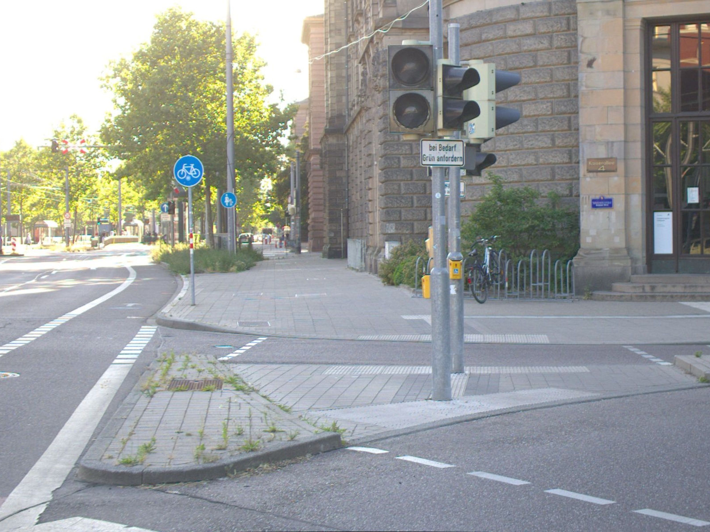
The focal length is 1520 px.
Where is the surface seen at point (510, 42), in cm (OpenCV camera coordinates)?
(337, -482, 3296)

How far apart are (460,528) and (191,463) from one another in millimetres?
2151

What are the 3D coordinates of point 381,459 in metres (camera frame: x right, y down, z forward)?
(0.17, 1.27, 10.02)

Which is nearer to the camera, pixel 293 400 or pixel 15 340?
pixel 293 400

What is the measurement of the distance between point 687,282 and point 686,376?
1432cm

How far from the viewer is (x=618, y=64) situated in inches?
1178

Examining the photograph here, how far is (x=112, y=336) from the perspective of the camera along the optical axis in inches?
893

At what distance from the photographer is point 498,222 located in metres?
31.0

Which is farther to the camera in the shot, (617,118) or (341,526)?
(617,118)

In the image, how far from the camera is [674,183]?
105 feet

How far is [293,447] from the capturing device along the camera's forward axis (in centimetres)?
993

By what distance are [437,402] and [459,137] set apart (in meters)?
2.31

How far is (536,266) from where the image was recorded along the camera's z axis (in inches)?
1233

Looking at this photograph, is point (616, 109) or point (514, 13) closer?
point (616, 109)

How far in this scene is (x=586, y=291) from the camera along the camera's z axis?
30.1 metres

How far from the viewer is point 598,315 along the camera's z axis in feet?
86.3

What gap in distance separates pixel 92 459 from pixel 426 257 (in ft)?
75.8

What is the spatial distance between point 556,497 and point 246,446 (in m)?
2.22

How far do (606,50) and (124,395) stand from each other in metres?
18.3

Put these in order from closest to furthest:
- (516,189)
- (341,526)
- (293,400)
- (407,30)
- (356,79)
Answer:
(341,526) < (293,400) < (516,189) < (407,30) < (356,79)

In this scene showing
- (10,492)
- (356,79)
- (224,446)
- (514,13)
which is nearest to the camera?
(10,492)

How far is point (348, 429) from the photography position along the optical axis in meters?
11.5

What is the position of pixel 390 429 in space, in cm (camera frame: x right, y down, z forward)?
(27, 123, 1153)
